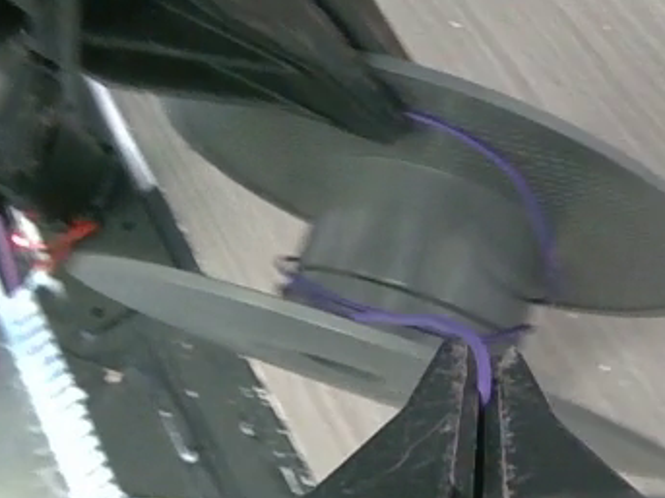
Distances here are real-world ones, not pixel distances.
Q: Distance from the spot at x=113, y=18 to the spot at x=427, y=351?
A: Around 97 mm
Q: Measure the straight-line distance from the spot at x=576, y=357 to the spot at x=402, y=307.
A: Around 251 mm
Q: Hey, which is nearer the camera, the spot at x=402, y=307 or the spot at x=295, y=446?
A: The spot at x=402, y=307
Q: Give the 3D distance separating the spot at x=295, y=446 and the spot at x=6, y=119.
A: Around 231 mm
